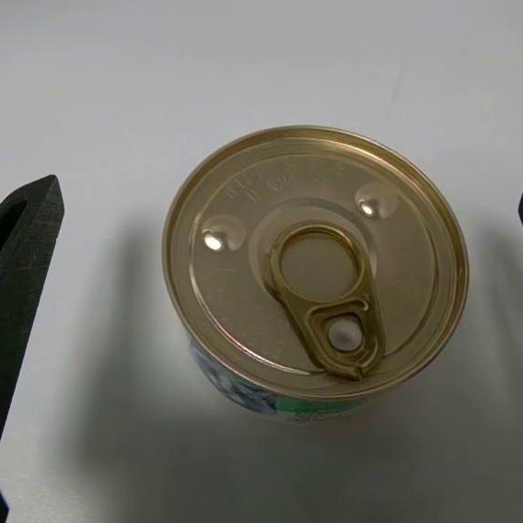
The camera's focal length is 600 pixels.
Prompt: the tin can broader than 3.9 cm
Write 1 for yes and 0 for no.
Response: 1

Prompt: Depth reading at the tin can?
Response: About 13.2 cm.

